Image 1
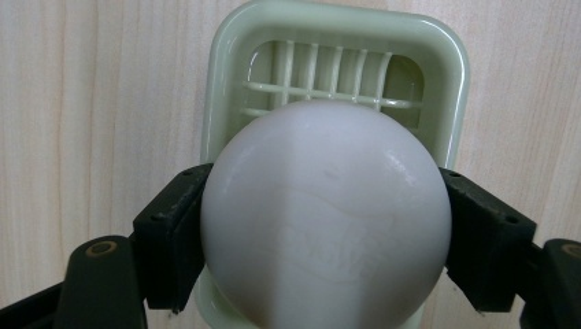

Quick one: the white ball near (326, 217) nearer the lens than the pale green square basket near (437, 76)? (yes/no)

yes

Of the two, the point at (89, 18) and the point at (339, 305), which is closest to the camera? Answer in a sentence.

The nearer to the camera, of the point at (89, 18) and the point at (339, 305), is the point at (339, 305).

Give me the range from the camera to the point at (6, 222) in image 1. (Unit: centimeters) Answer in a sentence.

The range from the camera to the point at (6, 222) in image 1 is 14.1 centimeters.

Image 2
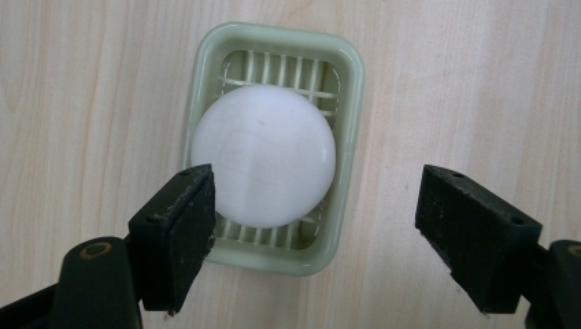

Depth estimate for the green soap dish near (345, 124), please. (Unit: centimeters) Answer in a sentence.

The green soap dish near (345, 124) is at a depth of 14.6 centimeters.

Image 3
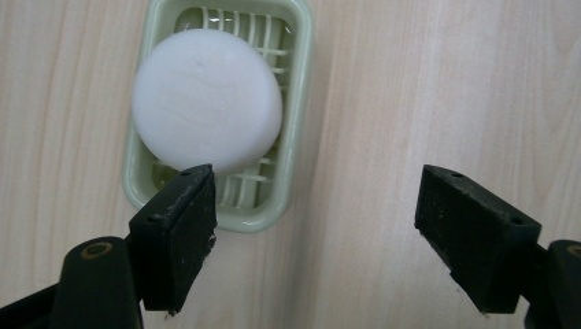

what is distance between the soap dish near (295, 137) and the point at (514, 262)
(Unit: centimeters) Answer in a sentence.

The soap dish near (295, 137) and the point at (514, 262) are 9.8 centimeters apart.

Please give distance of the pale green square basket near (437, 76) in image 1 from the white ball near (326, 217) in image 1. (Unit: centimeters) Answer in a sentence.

The white ball near (326, 217) in image 1 lies at a distance from the pale green square basket near (437, 76) in image 1 of about 6.6 centimeters.

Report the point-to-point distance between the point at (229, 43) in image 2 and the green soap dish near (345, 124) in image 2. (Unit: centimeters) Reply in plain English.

Straight-line distance, the point at (229, 43) in image 2 to the green soap dish near (345, 124) in image 2: 7.3 centimeters.

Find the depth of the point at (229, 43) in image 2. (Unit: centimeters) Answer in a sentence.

The point at (229, 43) in image 2 appears at a camera distance of 15.3 centimeters.

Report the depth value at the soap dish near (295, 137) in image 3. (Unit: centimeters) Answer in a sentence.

The estimated depth of the soap dish near (295, 137) in image 3 from the camera is 14.4 centimeters.

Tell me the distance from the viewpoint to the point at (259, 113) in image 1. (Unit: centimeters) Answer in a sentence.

In camera coordinates, the point at (259, 113) in image 1 has a depth of 11.5 centimeters.

